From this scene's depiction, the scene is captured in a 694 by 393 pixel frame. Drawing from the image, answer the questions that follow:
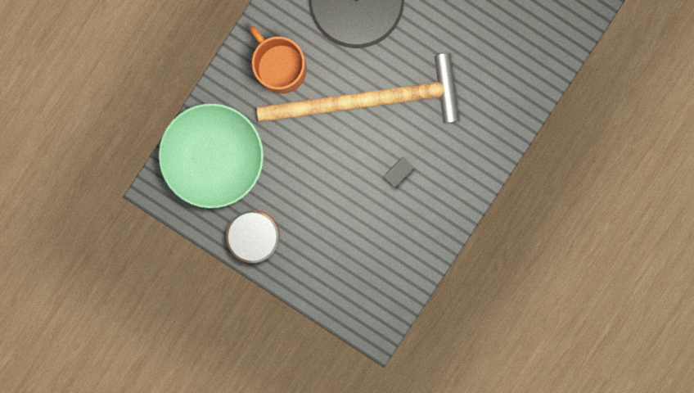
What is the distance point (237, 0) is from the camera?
103.83 inches

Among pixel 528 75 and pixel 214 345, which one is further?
pixel 214 345

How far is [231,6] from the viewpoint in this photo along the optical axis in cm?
263.8

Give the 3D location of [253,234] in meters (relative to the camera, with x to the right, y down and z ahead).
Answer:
(-0.151, 0.061, 1.736)

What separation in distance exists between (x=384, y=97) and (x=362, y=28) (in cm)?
11.7

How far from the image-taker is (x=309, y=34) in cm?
176.6

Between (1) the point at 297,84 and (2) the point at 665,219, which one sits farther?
(2) the point at 665,219

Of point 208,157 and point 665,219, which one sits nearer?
point 208,157

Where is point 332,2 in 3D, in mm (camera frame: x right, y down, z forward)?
(-23, -315, 1747)

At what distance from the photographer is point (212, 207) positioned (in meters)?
1.730

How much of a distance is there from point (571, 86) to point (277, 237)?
1171 mm

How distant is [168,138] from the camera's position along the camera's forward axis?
173.9 cm

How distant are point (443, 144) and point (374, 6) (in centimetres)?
25.1

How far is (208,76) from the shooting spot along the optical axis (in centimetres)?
176.7

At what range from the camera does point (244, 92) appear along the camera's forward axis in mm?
1767

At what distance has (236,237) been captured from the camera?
1.736 metres

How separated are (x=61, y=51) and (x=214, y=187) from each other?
3.469ft
